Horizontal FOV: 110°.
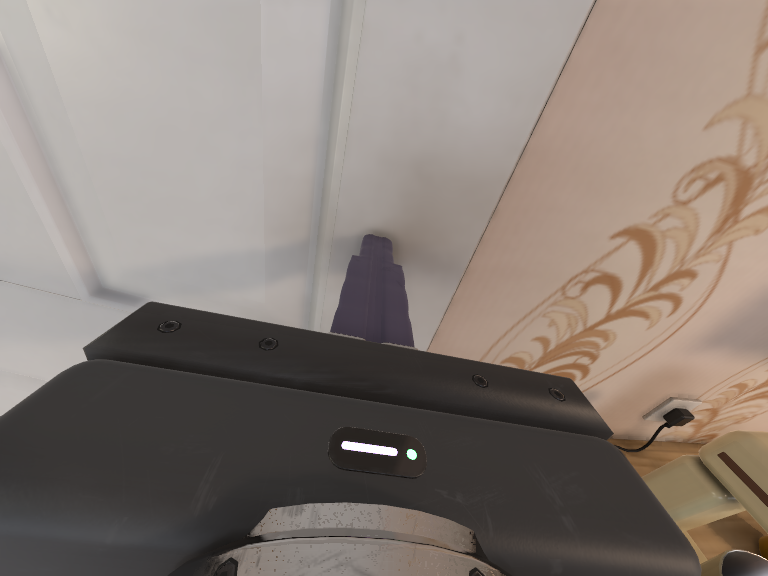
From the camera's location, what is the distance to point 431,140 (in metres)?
0.164

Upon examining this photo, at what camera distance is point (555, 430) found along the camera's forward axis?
0.228 feet

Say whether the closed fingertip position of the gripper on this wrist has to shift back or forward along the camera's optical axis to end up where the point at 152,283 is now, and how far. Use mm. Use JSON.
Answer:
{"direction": "forward", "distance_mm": 55}

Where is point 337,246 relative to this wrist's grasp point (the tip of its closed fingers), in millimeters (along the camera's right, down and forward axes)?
(-29, -4, 4)

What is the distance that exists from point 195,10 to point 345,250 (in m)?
0.153

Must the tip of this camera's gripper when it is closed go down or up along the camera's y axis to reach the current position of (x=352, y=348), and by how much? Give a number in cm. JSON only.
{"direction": "down", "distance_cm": 4.5}

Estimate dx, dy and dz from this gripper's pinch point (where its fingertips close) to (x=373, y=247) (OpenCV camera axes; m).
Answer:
(0.000, 0.002, -0.029)

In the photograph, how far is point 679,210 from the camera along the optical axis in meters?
0.328

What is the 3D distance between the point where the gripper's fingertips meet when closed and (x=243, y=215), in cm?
10.4

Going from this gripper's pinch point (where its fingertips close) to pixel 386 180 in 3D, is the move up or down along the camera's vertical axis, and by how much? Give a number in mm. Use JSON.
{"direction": "up", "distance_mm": 43}

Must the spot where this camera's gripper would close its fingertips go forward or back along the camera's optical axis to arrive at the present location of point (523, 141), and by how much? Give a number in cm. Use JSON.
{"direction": "back", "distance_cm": 4.7}

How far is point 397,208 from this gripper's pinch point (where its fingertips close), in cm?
3.6

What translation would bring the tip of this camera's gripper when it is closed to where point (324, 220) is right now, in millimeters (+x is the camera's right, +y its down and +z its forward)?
(-38, -23, -1)

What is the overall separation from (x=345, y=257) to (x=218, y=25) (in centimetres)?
14.8

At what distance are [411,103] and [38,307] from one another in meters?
0.423

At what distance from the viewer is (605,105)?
258 millimetres

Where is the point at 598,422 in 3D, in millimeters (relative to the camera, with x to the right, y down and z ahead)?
(58, 36, 74)

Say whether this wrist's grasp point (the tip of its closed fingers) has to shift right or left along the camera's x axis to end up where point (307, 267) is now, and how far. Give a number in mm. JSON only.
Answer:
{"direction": "left", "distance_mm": 60}

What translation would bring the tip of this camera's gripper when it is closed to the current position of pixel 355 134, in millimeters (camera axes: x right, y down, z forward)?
(-11, -66, -40)

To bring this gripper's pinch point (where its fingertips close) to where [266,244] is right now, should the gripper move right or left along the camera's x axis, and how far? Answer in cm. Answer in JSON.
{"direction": "left", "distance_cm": 8.8}
